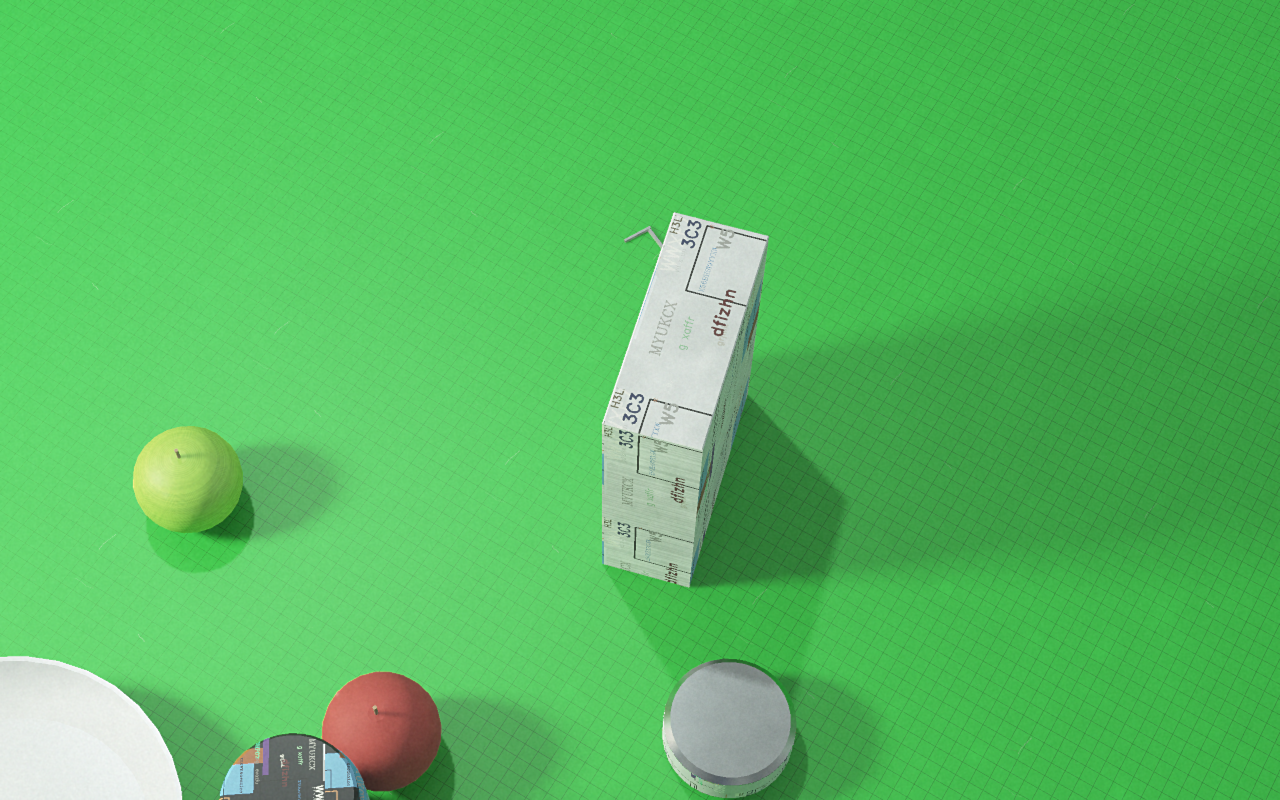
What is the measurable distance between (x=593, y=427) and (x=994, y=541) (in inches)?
11.43

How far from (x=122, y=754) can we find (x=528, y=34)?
64.3 cm

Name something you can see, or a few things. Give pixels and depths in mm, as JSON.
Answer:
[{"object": "can", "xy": [729, 728], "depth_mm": 1253}]

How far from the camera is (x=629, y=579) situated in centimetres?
133.8

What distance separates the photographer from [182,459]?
1301 mm

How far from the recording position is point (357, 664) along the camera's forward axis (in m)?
1.306

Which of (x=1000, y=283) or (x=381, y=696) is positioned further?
(x=1000, y=283)

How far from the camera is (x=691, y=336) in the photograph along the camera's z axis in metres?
1.191

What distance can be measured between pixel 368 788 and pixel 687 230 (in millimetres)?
402

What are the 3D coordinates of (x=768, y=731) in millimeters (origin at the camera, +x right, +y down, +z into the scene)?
(82, 211, 1252)

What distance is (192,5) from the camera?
1568 mm

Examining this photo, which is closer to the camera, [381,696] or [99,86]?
[381,696]

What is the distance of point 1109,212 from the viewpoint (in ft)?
4.883

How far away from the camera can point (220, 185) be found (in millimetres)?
1486

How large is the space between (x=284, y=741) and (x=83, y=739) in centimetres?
19.9

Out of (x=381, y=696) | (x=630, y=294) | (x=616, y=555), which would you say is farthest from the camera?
(x=630, y=294)

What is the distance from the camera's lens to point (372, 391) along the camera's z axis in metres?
1.404

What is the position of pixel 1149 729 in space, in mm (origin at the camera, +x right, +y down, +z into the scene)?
(335, 216, 1294)
